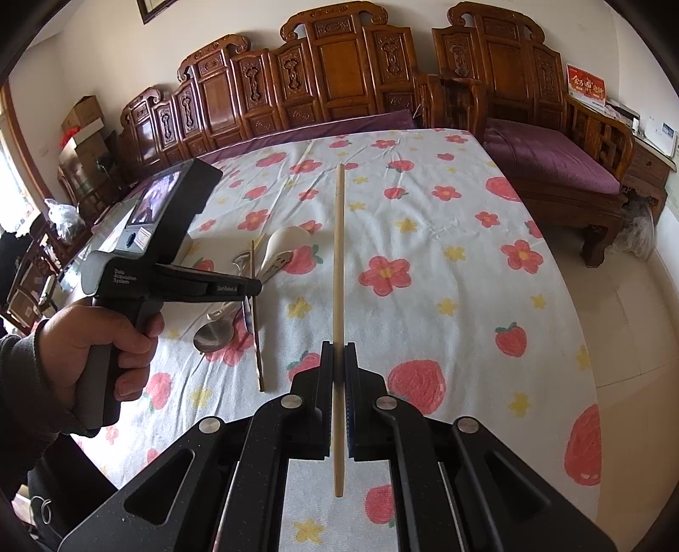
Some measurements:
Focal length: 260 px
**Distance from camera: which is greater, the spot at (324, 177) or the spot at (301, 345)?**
the spot at (324, 177)

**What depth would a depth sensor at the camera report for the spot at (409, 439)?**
approximately 2.4 in

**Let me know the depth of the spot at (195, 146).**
approximately 49.4 in

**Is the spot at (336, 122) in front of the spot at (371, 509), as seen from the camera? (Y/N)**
N

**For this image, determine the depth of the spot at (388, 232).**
approximately 12.4 in

